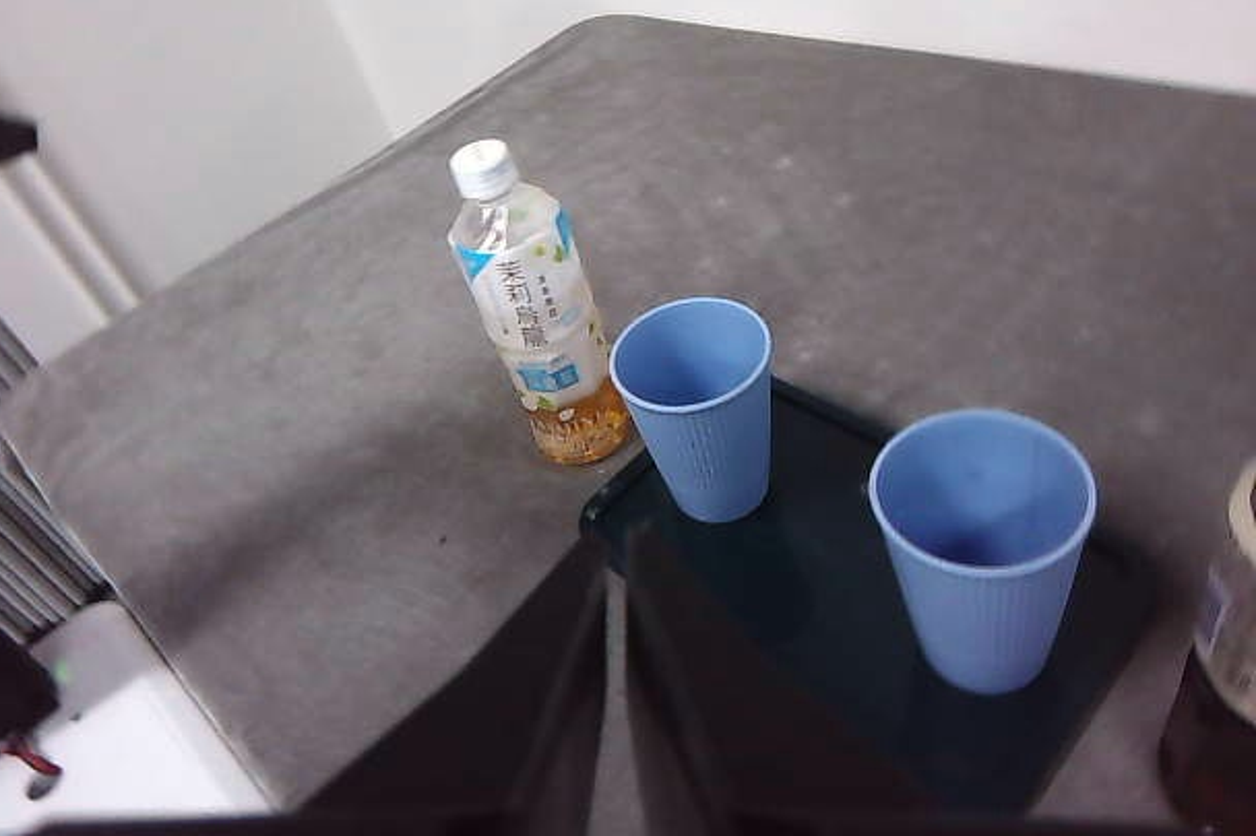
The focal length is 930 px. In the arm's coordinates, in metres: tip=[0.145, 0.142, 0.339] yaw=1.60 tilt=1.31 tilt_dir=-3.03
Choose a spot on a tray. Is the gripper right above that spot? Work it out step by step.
Tray: pixel (843, 669)
Spot straight below the gripper: below the image
Offset right in the image ≈ 0.027 m
Offset up in the image ≈ 0.178 m
Image right, in the arm's axes = (cos(yaw), sin(yaw)) = (cos(1.60), sin(1.60)) = (-0.029, 1.000)
Image up, in the arm's axes = (-sin(yaw), cos(yaw)) = (-1.000, -0.029)
Move = offset right · image right + offset up · image up = 0.027 · (-0.029, 1.000) + 0.178 · (-1.000, -0.029) = (-0.179, 0.022) m
Goal = tip + move = (0.145, 0.142) + (-0.179, 0.022) = (-0.034, 0.164) m
Length of the move = √((-0.179)² + 0.022²) = 0.180 m
Lined up (within 0.02 m)? 0.180 ≥ 0.02, so no
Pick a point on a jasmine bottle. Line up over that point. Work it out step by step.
Jasmine bottle: pixel (534, 310)
Spot straight below the gripper: below the image
Offset right in the image ≈ -0.092 m
Offset up in the image ≈ 0.328 m
Image right, in the arm's axes = (cos(yaw), sin(yaw)) = (cos(1.60), sin(1.60)) = (-0.029, 1.000)
Image up, in the arm's axes = (-sin(yaw), cos(yaw)) = (-1.000, -0.029)
Move = offset right · image right + offset up · image up = -0.092 · (-0.029, 1.000) + 0.328 · (-1.000, -0.029) = (-0.325, -0.102) m
Goal = tip + move = (0.145, 0.142) + (-0.325, -0.102) = (-0.180, 0.040) m
Length of the move = √((-0.325)² + (-0.102)²) = 0.341 m
Lined up to begin with (within 0.02 m)? 0.341 ≥ 0.02, so no
